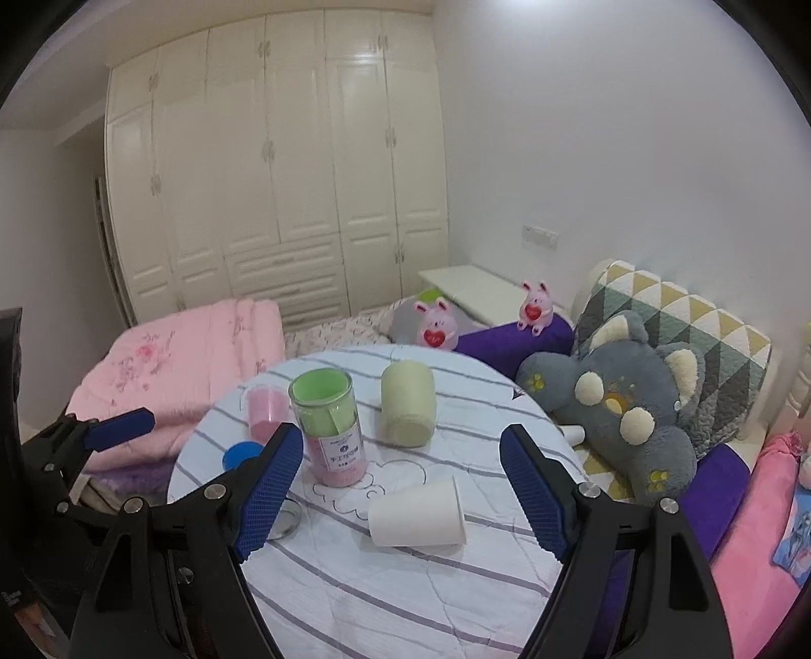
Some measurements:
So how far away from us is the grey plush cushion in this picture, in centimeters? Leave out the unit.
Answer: 62.0
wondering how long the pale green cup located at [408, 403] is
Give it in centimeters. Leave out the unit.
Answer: 12.0
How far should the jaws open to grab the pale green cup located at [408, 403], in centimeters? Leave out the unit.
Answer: 7.3
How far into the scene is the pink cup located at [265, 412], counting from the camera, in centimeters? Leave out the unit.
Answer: 39.0
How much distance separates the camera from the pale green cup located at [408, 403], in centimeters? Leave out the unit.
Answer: 38.2
